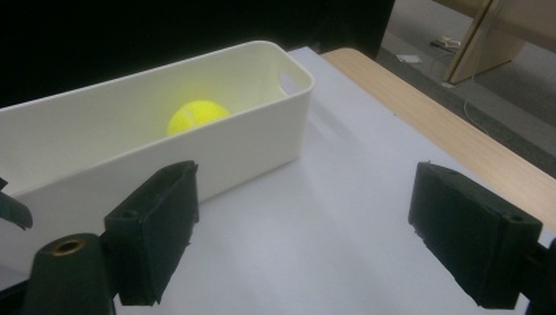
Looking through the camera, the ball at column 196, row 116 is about 27.2 centimeters away.
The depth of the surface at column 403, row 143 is 33.2 centimeters.
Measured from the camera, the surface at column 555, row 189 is 31.9 centimeters away.
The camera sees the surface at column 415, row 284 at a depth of 22.8 centimeters.
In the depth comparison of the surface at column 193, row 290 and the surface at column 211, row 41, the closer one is the surface at column 193, row 290.
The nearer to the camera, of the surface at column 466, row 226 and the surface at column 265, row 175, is the surface at column 466, row 226.
